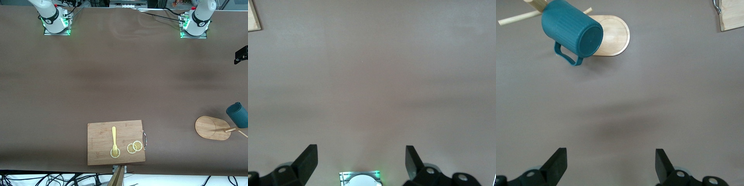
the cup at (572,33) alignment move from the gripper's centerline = 8 cm left, 16 cm up
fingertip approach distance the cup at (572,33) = 12 cm
